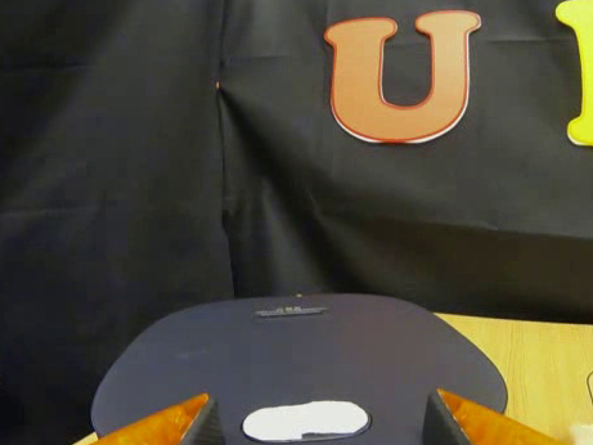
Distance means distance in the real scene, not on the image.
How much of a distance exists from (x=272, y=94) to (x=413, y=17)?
344 mm

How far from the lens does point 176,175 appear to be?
88.9cm

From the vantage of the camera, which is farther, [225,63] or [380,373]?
[225,63]

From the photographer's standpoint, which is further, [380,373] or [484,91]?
[484,91]

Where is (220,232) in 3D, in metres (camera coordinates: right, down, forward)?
(-0.183, 0.026, 0.977)

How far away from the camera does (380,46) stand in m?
0.721

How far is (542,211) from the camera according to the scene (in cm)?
57.1

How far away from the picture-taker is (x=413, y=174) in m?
0.688

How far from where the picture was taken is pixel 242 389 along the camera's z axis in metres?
0.196

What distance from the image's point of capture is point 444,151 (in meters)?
0.658

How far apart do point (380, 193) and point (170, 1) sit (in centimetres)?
69.6

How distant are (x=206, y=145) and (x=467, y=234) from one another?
0.613m

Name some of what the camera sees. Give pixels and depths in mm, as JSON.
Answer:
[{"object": "rice cooker", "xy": [297, 423], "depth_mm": 166}]

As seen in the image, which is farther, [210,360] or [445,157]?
[445,157]

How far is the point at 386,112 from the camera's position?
718 millimetres

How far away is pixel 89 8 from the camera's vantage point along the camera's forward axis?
2.260 feet

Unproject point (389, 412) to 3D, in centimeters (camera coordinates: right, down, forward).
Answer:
(4.2, 10.0, 16.9)

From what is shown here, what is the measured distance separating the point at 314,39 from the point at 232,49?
0.204m
